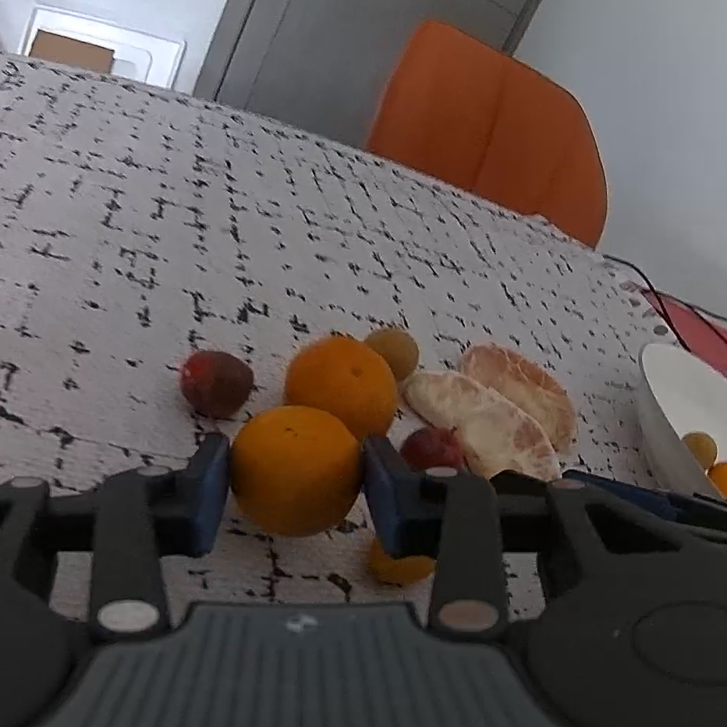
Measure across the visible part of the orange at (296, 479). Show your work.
Physical size ≈ 3.3 cm
Edge pixels: (296, 406), (296, 536)
Size in the image = 536 − 406 = 130 px
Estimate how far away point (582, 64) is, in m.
1.357
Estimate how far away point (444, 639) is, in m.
0.057
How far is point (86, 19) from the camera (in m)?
1.408
